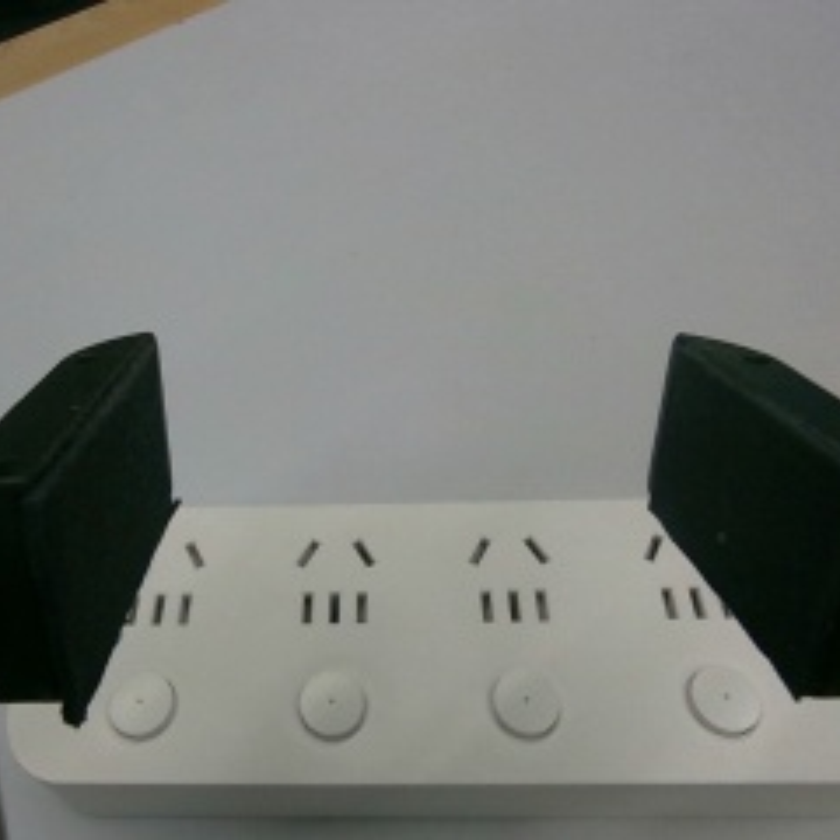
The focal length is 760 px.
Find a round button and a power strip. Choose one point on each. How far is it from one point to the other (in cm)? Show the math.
Round button: at (141, 708), depth ≈ 16.6 cm
Power strip: at (393, 659), depth ≈ 17.1 cm
Gap across the image ≈ 5.7 cm
Depth gap = 17.1 - 16.6 = 0.5 cm
Distance = sqrt(gap across the image^2 + depth gap^2) = sqrt(5.7^2 + 0.5^2) = 5.7 cm
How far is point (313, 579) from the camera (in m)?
0.18
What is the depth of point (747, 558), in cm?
9.1
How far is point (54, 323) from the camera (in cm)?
28.6
